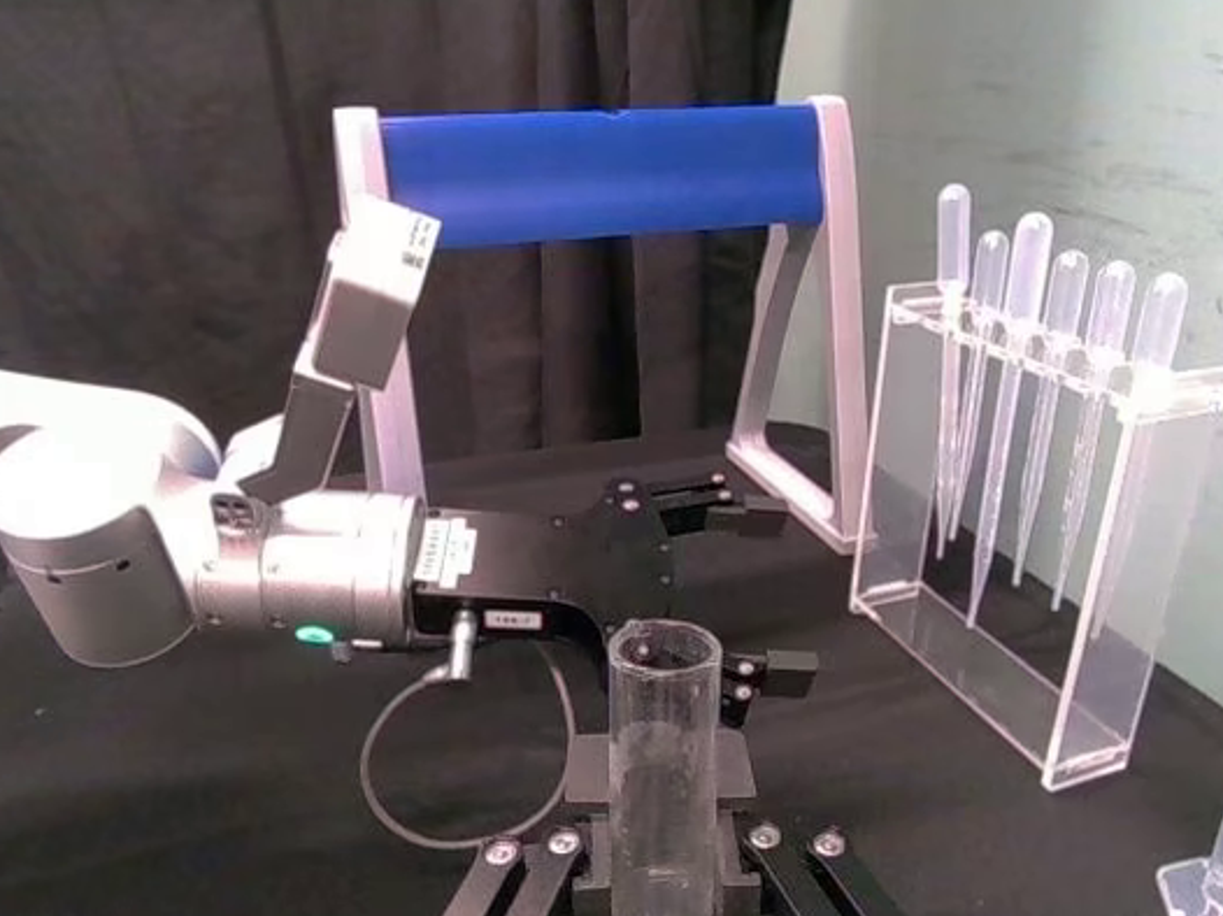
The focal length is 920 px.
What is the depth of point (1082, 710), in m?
0.39
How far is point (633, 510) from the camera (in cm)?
36.6
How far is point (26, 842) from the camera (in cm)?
37.8
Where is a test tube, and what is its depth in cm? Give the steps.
Position in the image: (663, 659)
Edges: (610, 784), (714, 784)
Size in the image = 714 - 610 = 104 px
Physical size ~ 1.7 cm
Distance = focal length * physical size / size in the image = 920 * 1.7 / 104 = 15.0 cm
